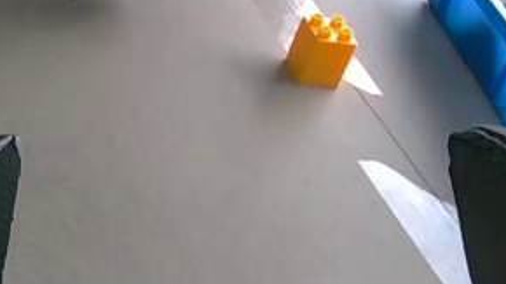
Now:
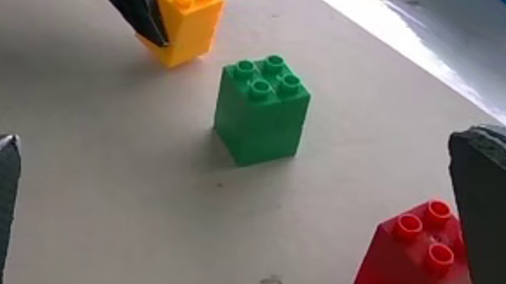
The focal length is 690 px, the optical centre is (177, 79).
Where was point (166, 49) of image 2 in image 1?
hidden
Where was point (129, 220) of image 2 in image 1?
out of view
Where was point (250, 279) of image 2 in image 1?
out of view
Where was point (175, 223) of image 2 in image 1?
out of view
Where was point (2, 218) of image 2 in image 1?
on the gripper
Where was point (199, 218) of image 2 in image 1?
out of view
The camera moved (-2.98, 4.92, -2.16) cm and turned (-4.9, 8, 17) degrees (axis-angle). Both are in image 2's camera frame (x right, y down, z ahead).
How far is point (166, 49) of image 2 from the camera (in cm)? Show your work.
In image 1: hidden, so can't triangulate
Estimated depth ≈ 37.2 cm
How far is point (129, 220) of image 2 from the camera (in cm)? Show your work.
In image 1: out of view, so can't triangulate
Estimated depth ≈ 29.0 cm
